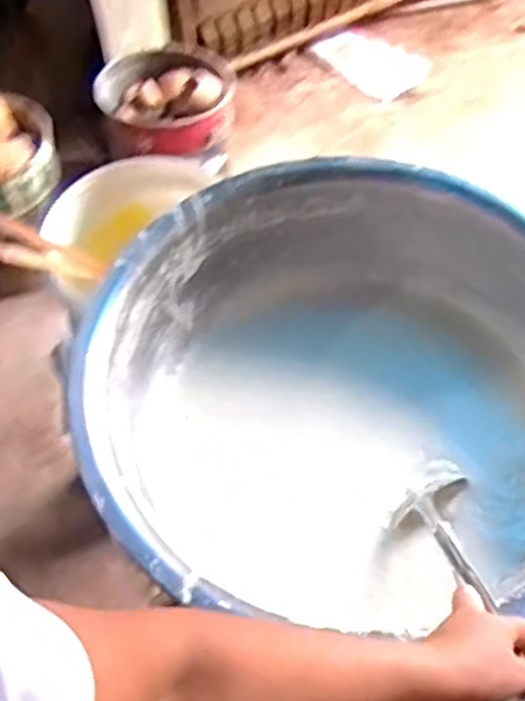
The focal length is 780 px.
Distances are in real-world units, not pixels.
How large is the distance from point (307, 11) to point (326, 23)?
97 millimetres

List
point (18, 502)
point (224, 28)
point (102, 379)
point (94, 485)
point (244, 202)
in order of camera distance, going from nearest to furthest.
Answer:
point (94, 485) → point (102, 379) → point (244, 202) → point (18, 502) → point (224, 28)

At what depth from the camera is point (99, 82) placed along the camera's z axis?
1912 millimetres

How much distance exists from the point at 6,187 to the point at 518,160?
1.412m

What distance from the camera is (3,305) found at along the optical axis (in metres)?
1.964

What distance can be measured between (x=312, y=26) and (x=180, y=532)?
2.020 meters

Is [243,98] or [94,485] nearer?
[94,485]

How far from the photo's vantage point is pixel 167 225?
0.867m

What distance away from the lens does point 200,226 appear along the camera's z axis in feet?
2.880

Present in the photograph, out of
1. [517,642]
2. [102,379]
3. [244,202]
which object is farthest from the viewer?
[244,202]

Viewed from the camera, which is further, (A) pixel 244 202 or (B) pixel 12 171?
(B) pixel 12 171

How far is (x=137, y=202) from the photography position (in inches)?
45.56

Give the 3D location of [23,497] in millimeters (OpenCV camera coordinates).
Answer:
(-501, 314, 1699)

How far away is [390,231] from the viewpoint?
926 mm

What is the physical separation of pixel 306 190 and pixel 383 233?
0.340 feet

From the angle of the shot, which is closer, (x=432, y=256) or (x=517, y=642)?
(x=517, y=642)

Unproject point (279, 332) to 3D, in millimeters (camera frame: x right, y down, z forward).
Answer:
(22, -21, 955)

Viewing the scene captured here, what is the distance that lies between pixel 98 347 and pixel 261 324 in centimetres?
23.4

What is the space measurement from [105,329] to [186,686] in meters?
0.483

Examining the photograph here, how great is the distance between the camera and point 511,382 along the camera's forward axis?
881mm

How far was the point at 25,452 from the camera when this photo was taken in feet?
5.699

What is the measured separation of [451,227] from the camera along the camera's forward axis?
0.912 m

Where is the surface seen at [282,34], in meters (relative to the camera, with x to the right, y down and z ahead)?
(0.064, -0.928, 2.365)
